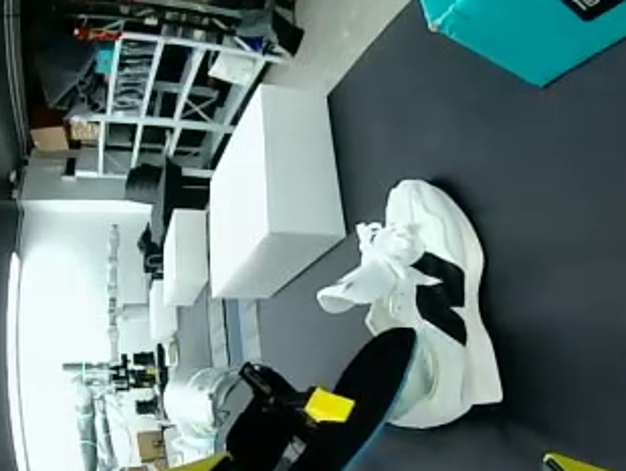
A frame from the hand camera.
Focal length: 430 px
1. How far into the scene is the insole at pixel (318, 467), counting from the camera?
0.307 meters
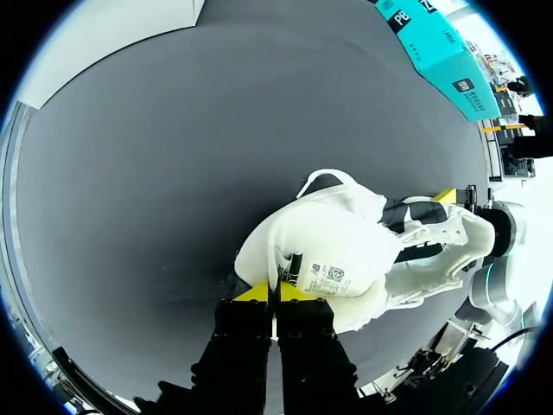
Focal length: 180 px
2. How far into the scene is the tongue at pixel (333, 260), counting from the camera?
0.102 meters
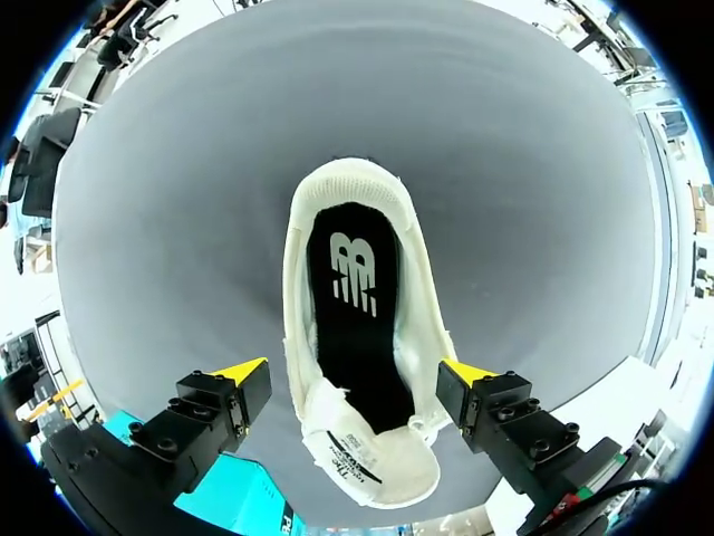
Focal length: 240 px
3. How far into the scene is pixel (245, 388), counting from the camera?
0.079 meters
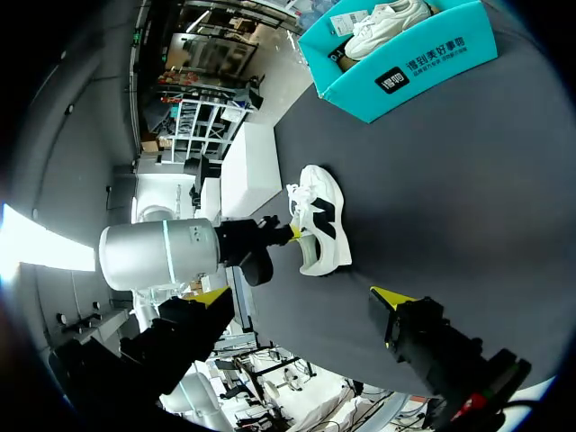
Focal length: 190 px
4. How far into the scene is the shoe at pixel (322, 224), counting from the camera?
0.430 meters
